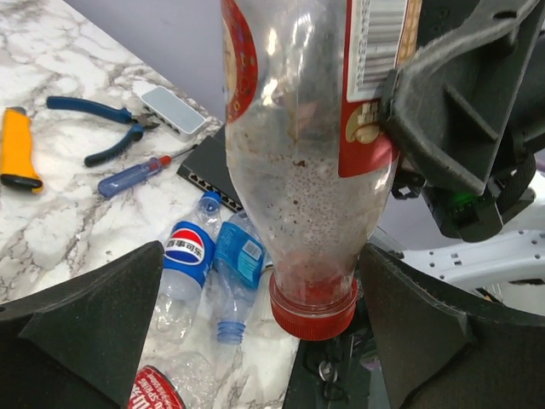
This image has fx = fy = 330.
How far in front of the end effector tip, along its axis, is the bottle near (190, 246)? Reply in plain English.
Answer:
The approach-axis offset between the TCP and the bottle near (190, 246) is 13.7 centimeters.
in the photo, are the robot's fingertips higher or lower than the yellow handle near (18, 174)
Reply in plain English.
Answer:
The robot's fingertips are lower in the photo.
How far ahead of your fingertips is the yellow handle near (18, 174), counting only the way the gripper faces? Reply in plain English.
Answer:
The forward distance from the fingertips along the approach axis to the yellow handle near (18, 174) is 17.9 centimeters.
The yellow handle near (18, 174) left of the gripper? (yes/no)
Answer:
Yes.
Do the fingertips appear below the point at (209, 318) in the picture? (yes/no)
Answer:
No.
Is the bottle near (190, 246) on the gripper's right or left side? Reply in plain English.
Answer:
To grasp the bottle near (190, 246), the jaws have to slide left.
